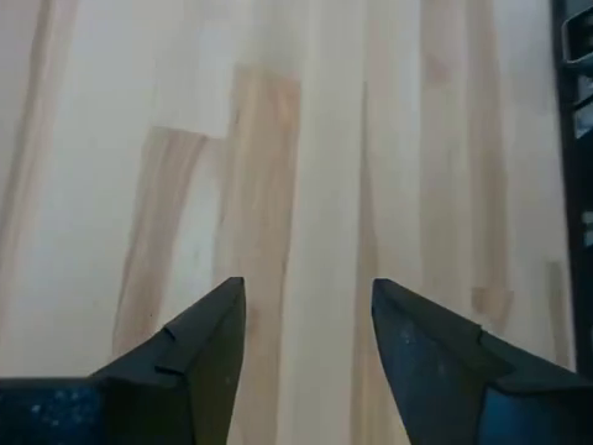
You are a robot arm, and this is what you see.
Is the spot at pixel 38,68 set back farther from the camera than the spot at pixel 587,271? Answer: no
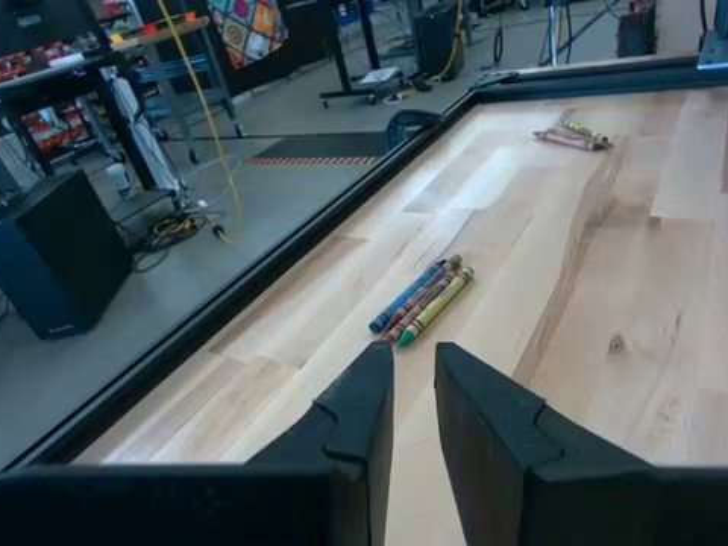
Is the spot at pixel 246,232 set back farther from the camera than the spot at pixel 437,238? Answer: yes
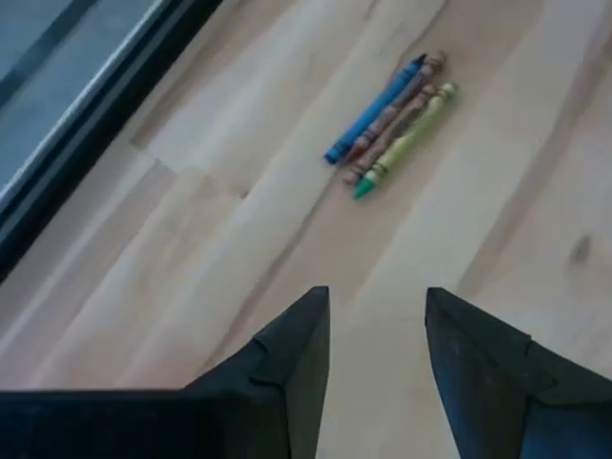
Is the spot at pixel 601,253 set back farther from the camera than the spot at pixel 333,97? Answer: no
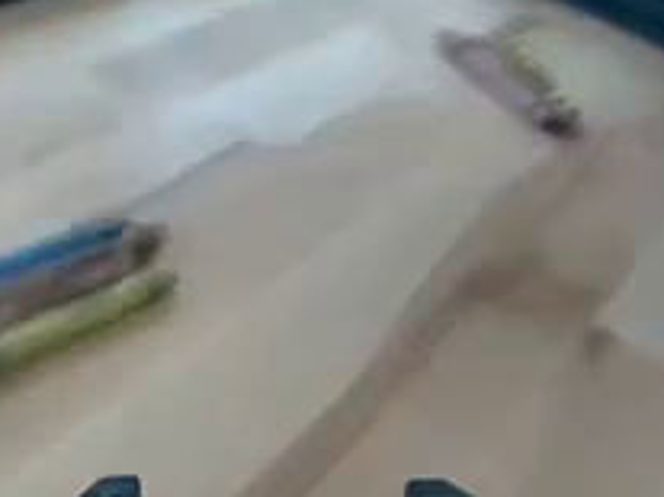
Is the spot at pixel 94,325 set back farther from the camera than the spot at pixel 392,213? Answer: no
